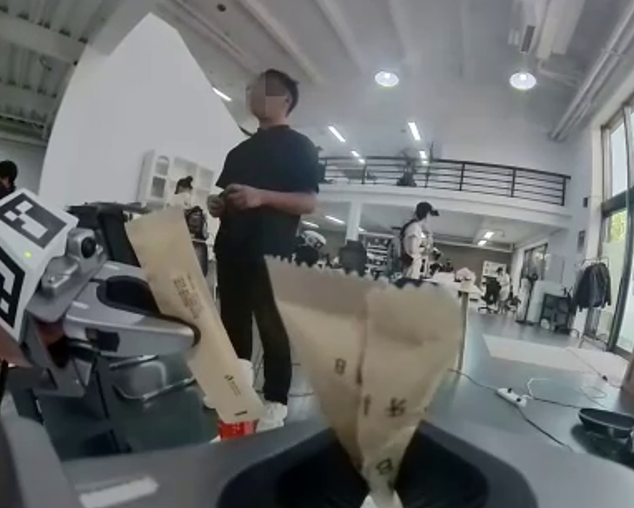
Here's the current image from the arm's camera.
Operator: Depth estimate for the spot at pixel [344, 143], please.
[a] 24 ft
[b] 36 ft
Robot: [a]
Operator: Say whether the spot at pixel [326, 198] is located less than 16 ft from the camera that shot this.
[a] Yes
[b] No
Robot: [b]
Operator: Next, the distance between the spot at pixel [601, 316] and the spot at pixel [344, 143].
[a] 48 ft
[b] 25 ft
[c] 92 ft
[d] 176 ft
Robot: [b]
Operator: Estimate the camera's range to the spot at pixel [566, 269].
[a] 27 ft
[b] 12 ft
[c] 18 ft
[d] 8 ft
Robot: [b]
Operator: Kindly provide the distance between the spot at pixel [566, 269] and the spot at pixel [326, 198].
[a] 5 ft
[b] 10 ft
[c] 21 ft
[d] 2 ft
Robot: [c]
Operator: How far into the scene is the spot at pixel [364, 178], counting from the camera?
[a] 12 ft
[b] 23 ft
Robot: [b]
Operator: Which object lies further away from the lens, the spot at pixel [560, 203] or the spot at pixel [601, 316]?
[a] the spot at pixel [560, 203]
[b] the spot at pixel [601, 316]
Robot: [a]
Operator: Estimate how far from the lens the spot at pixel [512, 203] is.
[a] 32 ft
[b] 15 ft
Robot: [b]
